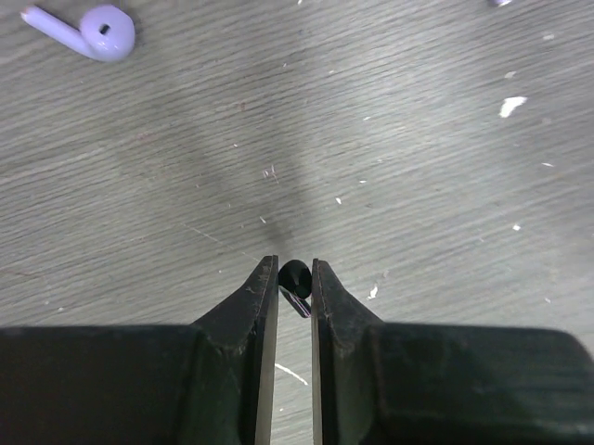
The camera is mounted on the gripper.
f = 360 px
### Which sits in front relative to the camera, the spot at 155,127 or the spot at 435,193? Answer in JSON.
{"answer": "spot at 155,127"}

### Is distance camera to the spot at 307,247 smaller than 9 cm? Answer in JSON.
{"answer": false}

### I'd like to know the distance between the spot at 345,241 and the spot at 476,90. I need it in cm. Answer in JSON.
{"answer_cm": 8.4}

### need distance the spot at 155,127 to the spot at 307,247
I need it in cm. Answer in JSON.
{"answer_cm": 8.3}

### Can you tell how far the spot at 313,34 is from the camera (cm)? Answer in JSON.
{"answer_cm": 13.0}

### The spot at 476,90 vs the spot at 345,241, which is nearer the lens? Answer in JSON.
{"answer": "spot at 476,90"}

